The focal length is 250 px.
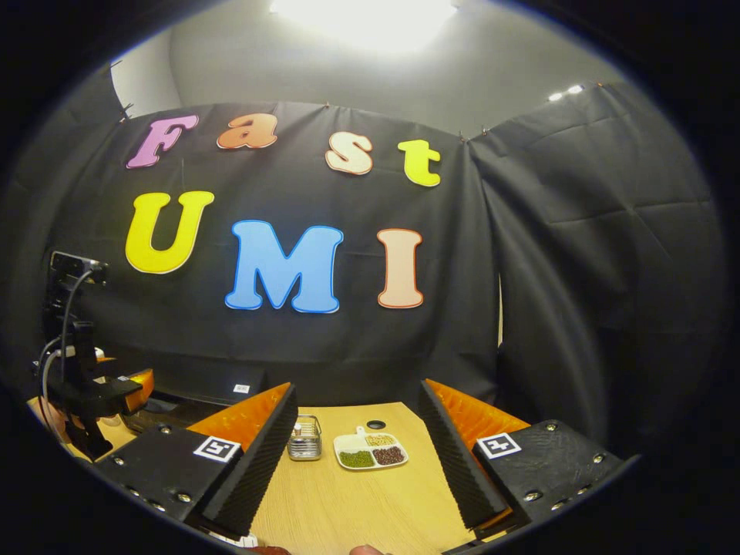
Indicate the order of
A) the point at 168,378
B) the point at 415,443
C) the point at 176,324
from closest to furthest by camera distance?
the point at 168,378 < the point at 415,443 < the point at 176,324

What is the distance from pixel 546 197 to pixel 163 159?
1460 millimetres

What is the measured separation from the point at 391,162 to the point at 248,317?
843 millimetres

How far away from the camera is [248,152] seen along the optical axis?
716mm

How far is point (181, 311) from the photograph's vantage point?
594 mm

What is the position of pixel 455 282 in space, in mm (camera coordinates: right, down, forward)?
(313, 20, 874)

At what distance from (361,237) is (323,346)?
1.353 ft

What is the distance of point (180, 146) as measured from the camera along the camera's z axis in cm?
62.1

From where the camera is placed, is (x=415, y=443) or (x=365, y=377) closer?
(x=415, y=443)

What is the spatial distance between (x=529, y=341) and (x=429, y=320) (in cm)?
38.0

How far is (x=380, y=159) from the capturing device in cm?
89.8

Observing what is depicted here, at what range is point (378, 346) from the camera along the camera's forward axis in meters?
0.763

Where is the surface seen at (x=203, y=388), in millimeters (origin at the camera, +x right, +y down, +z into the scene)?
(-313, 238, 349)

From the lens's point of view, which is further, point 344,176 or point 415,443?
point 344,176

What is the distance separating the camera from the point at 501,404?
0.731 metres

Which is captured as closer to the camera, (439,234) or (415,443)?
(415,443)

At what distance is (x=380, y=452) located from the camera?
0.422m

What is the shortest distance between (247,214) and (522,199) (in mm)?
1012

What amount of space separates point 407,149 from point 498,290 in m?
0.776

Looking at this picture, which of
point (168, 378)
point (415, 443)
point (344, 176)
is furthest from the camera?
point (344, 176)

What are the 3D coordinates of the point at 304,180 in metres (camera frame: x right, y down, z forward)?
(-0.220, -0.377, 0.769)

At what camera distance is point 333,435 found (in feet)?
1.642

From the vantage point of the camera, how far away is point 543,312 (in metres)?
0.688
